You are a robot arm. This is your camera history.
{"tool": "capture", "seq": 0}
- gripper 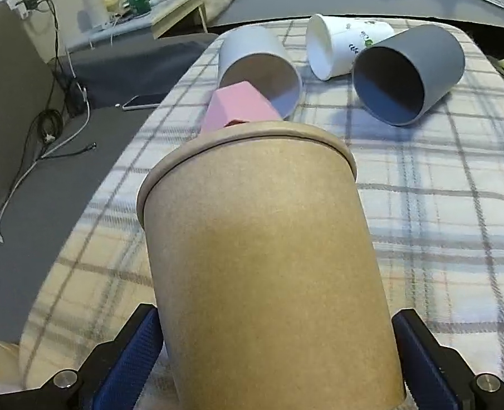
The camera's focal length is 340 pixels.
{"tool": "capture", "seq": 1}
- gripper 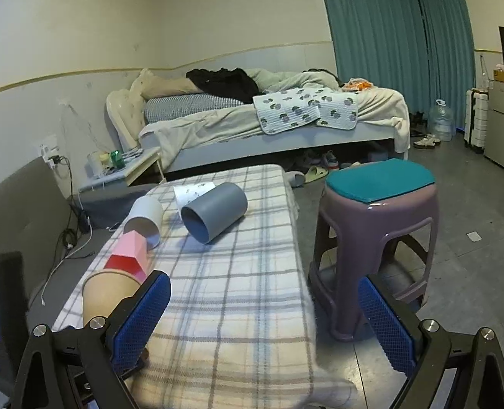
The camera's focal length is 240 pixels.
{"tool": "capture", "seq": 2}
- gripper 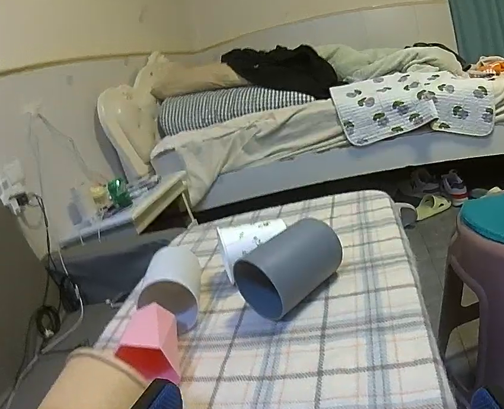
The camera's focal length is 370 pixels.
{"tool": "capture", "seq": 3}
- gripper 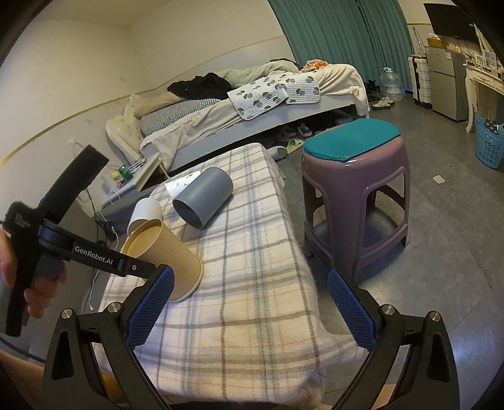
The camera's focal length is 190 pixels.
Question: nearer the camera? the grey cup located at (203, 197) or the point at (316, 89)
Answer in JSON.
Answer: {"estimate": "grey cup located at (203, 197)"}

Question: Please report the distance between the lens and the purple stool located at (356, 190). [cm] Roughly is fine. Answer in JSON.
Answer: {"estimate_cm": 43}

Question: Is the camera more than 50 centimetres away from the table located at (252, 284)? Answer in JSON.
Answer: {"estimate": false}

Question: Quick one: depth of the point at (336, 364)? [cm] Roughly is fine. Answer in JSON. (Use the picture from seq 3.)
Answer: {"estimate_cm": 13}

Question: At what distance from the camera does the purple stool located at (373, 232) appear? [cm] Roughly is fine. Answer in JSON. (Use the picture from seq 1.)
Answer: {"estimate_cm": 48}

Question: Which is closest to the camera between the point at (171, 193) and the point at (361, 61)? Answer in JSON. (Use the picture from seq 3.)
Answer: {"estimate": "point at (171, 193)"}

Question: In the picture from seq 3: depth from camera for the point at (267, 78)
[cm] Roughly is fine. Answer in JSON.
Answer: {"estimate_cm": 130}

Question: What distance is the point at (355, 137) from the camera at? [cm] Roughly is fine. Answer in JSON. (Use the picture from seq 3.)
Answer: {"estimate_cm": 47}

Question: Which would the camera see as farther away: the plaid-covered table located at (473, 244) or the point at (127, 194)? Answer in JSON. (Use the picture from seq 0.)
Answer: {"estimate": "point at (127, 194)"}

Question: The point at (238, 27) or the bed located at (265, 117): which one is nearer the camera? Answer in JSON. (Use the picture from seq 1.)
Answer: {"estimate": "bed located at (265, 117)"}

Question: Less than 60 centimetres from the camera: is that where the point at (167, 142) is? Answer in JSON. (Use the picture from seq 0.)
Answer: {"estimate": true}

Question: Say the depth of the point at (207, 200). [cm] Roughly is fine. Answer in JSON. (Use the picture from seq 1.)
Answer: {"estimate_cm": 38}

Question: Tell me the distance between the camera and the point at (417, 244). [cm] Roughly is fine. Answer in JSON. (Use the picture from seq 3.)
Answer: {"estimate_cm": 59}

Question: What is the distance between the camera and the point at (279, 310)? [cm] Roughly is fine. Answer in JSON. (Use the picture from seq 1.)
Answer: {"estimate_cm": 25}

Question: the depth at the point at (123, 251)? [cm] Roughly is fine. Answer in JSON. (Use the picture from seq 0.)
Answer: {"estimate_cm": 23}

